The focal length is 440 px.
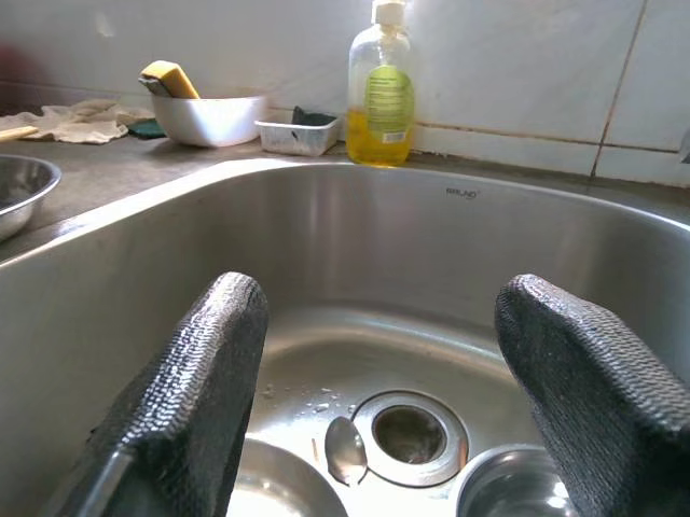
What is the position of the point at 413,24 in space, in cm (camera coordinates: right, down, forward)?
(6.8, -23.6, 44.8)

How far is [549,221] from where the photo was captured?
40.2cm

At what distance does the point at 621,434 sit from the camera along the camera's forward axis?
0.200 feet

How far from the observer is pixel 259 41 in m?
0.525

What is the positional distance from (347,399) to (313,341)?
7.9 cm

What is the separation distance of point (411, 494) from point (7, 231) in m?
0.339

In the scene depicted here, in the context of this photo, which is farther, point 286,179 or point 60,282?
point 286,179

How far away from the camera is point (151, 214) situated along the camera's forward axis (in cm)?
33.5

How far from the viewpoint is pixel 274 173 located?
0.436 m

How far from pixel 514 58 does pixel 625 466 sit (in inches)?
17.43

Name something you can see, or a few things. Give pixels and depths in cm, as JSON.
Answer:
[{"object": "drain", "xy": [410, 435], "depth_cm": 40.5}, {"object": "spoon", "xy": [345, 450], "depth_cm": 38.1}]

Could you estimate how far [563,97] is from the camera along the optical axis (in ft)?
1.380

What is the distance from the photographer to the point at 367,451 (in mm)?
383

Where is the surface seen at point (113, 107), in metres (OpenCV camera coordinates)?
(-0.350, -0.217, 0.644)

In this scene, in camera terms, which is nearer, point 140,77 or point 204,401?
point 204,401

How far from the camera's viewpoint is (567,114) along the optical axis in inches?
16.72

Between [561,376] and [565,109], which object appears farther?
[565,109]

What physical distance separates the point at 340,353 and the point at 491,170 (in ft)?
0.827
